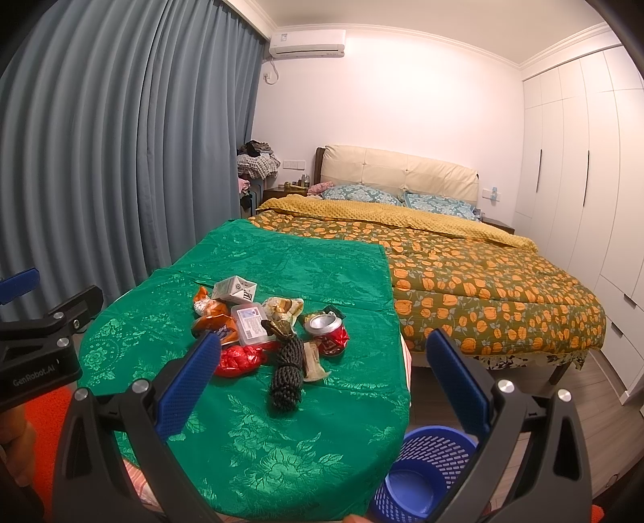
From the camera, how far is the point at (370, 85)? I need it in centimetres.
210.0 centimetres

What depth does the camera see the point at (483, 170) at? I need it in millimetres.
2155 millimetres

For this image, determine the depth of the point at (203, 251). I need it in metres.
0.773 metres

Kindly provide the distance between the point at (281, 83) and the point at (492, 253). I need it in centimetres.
273.6 centimetres

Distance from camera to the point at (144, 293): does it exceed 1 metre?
no

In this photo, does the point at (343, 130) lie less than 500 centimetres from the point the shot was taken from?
yes

